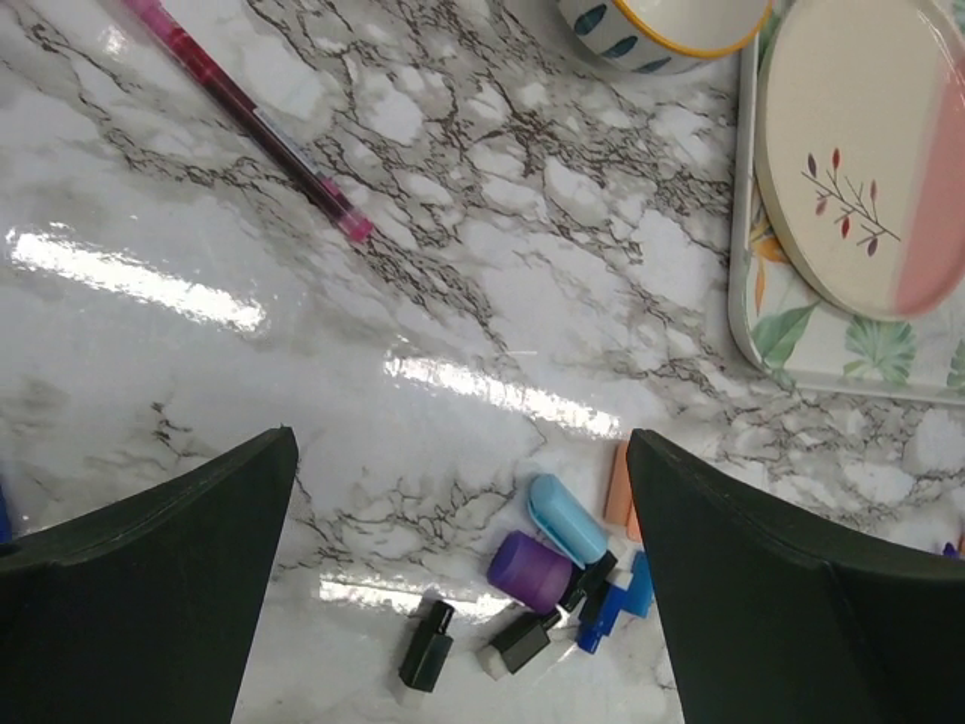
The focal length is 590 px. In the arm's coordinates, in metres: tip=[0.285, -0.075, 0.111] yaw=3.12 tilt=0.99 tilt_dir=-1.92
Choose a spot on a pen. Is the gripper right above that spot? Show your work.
Pen: pixel (202, 68)
Spot straight below the gripper: (364, 426)
Offset right in the image ≈ -0.062 m
Offset up in the image ≈ 0.126 m
Image right, in the arm's axes = (cos(yaw), sin(yaw)) = (cos(3.12), sin(3.12)) = (-1.000, 0.022)
Image up, in the arm's axes = (-sin(yaw), cos(yaw)) = (-0.022, -1.000)
Move = offset right * image right + offset up * image up = -0.062 * (-1.000, 0.022) + 0.126 * (-0.022, -1.000) = (0.059, -0.127) m
Target = tip + move = (0.285, -0.075) + (0.059, -0.127) = (0.344, -0.202) m
Distance to move = sqrt(0.059^2 + (-0.127)^2) = 0.140 m
Lined up (within 0.02 m)? 0.140 >= 0.02, so no
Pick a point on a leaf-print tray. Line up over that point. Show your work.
Leaf-print tray: pixel (811, 346)
Spot straight below the gripper: (364, 426)
Offset right in the image ≈ 0.262 m
Offset up in the image ≈ 0.040 m
Image right, in the arm's axes = (cos(yaw), sin(yaw)) = (cos(3.12), sin(3.12)) = (-1.000, 0.022)
Image up, in the arm's axes = (-sin(yaw), cos(yaw)) = (-0.022, -1.000)
Move = offset right * image right + offset up * image up = 0.262 * (-1.000, 0.022) + 0.040 * (-0.022, -1.000) = (-0.263, -0.034) m
Target = tip + move = (0.285, -0.075) + (-0.263, -0.034) = (0.022, -0.109) m
Distance to move = sqrt((-0.263)^2 + (-0.034)^2) = 0.265 m
Lined up already (within 0.02 m)? 0.265 >= 0.02, so no
